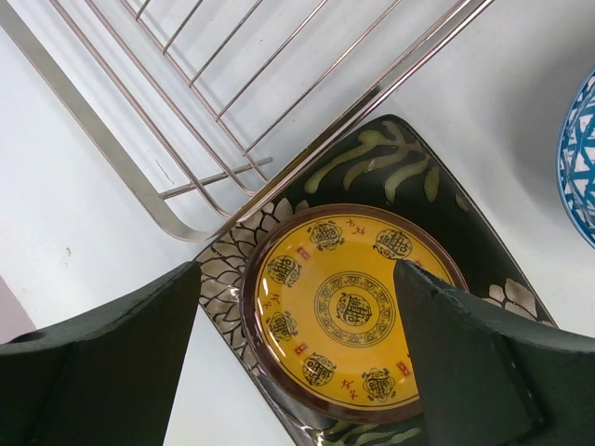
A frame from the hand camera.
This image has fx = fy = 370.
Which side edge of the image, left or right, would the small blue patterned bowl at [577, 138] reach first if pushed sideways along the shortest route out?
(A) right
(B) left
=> (A) right
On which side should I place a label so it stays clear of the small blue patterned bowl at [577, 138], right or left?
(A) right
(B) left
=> (B) left
